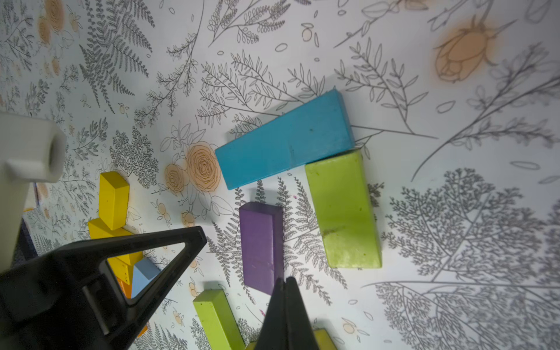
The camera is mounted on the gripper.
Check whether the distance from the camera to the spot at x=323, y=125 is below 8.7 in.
Yep.
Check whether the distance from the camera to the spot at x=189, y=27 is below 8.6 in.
Yep.
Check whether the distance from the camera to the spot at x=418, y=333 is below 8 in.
Yep.
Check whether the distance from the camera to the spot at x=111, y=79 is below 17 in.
Yep.
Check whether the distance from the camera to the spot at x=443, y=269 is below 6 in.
Yep.
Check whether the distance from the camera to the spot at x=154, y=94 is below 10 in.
Yep.
